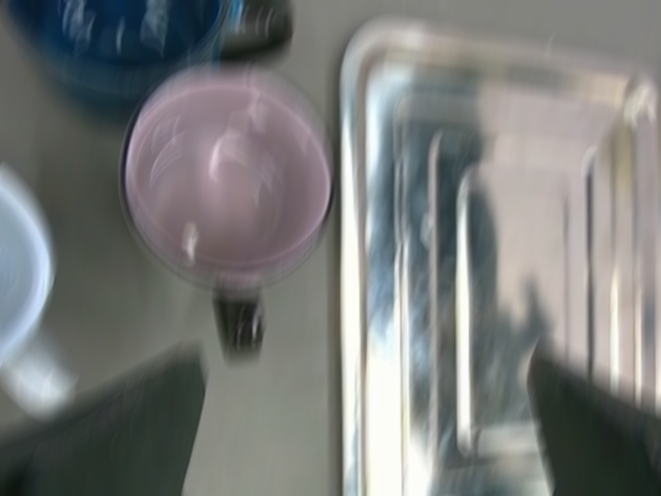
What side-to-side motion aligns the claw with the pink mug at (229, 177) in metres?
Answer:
Left by 0.076 metres
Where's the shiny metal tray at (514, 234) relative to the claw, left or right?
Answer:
Right
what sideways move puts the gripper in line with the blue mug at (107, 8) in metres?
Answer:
Left by 0.129 metres
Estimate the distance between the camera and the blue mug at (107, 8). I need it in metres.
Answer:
Approximately 0.280 metres
